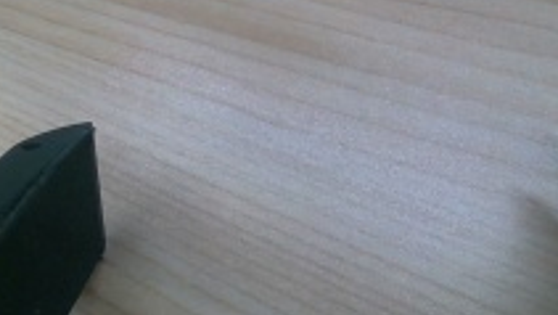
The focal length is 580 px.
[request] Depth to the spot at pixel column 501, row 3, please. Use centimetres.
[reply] 10.9 centimetres
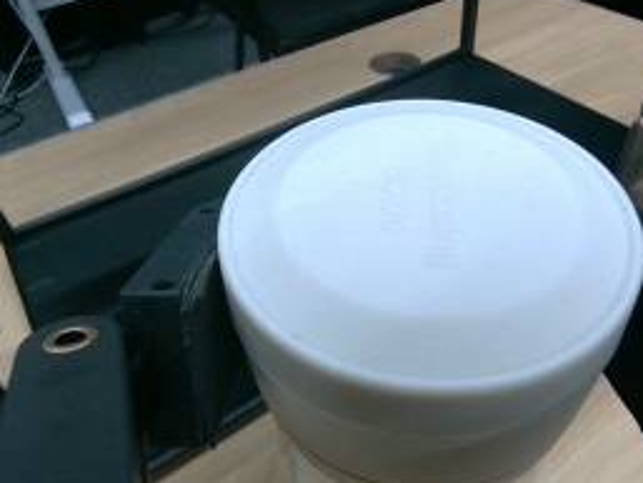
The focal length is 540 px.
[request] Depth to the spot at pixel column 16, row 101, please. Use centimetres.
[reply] 199.6 centimetres
